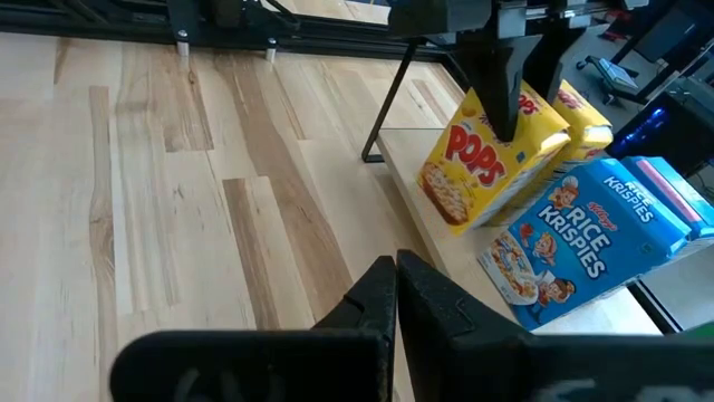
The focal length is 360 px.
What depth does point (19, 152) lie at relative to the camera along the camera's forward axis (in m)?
0.300

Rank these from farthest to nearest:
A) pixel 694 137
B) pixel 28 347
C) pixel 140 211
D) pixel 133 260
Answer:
pixel 694 137, pixel 140 211, pixel 133 260, pixel 28 347

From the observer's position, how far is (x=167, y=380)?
1.43 inches

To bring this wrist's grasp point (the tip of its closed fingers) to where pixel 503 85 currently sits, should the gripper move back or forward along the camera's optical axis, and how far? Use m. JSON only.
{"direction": "forward", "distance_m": 0.129}

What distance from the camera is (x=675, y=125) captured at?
7.563 ft

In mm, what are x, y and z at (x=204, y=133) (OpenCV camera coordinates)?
(-168, -70, 376)

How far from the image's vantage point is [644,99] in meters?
3.291

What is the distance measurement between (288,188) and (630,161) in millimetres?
292

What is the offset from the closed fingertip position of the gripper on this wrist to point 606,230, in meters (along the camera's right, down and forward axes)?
(0.143, 0.001, 0.120)

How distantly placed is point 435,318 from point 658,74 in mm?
4558

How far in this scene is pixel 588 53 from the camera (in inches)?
147.57

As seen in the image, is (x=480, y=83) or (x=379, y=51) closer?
(x=480, y=83)

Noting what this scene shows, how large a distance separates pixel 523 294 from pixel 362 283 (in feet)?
0.813

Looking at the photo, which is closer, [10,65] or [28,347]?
[28,347]

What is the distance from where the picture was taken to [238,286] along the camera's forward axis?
289 mm

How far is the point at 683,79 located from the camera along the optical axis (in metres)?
2.435

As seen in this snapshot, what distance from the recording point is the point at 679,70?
3265mm

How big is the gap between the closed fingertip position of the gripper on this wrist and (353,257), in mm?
235

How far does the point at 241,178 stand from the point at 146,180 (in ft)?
0.268

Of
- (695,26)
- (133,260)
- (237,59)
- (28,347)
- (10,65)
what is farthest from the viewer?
(695,26)

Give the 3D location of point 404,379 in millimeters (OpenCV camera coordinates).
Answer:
(31, 141, 285)

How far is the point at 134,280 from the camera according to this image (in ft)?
0.877

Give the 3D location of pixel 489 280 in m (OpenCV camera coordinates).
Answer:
(0.107, 0.069, 0.313)

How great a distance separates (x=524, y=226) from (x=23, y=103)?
0.455 metres

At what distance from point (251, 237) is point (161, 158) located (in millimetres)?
120

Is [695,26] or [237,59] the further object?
[695,26]

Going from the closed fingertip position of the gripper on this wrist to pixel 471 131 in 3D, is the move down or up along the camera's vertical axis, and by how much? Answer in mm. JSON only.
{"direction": "up", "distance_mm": 75}
